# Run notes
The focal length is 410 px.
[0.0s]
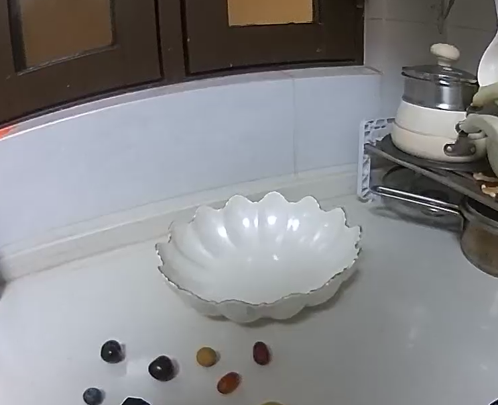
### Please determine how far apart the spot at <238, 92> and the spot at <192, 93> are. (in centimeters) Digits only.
7.9

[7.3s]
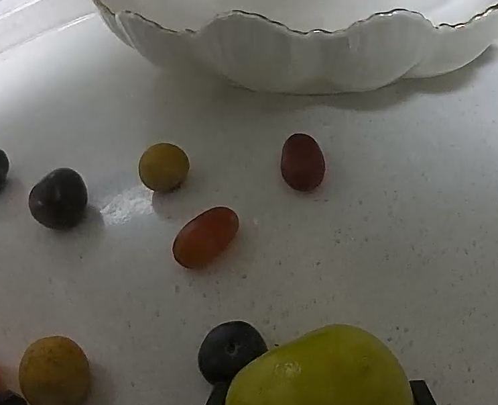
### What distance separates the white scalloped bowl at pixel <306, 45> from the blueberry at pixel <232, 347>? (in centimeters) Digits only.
12.0

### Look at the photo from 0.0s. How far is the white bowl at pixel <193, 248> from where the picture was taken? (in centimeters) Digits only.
62.5

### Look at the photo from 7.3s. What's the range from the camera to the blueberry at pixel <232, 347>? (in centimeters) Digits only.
12.1

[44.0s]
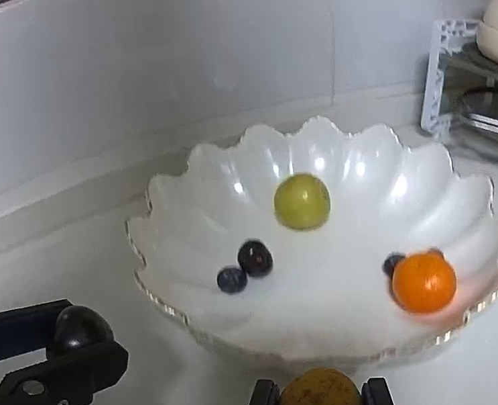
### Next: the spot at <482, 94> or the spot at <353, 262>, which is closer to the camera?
spot at <353, 262>

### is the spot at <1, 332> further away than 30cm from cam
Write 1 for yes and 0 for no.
0

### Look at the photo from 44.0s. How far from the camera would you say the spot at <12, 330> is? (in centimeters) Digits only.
13.7

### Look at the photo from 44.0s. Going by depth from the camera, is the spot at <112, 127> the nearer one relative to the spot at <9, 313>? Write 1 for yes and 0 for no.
0

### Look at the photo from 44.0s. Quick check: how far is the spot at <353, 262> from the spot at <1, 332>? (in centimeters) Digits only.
26.0

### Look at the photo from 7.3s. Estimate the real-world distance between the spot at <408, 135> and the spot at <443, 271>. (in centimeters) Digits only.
8.3

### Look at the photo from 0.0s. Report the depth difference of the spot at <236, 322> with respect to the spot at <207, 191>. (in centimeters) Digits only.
-27.3

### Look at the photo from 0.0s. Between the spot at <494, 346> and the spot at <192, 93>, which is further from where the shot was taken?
spot at <192, 93>

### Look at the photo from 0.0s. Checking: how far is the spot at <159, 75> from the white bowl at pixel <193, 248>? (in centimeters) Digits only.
31.9

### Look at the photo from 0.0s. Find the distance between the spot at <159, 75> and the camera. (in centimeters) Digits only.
71.0

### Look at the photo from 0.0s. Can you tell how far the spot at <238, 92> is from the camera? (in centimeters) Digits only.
69.7

